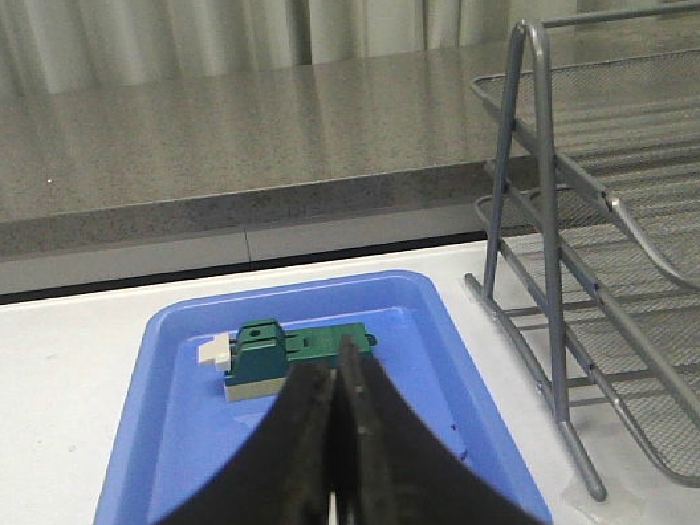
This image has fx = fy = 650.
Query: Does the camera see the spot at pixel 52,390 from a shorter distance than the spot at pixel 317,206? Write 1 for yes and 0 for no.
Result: 1
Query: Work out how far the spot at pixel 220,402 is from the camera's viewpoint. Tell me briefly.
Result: 52.2 cm.
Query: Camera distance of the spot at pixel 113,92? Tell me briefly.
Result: Somewhere near 117.6 cm.
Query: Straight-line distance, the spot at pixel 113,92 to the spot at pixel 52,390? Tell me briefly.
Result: About 76.3 cm apart.
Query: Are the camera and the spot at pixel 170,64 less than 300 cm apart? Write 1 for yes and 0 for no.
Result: 1
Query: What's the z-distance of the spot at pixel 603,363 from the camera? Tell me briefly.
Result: Approximately 50.7 cm.
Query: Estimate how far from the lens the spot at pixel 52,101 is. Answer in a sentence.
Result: I'd say 115.2 cm.
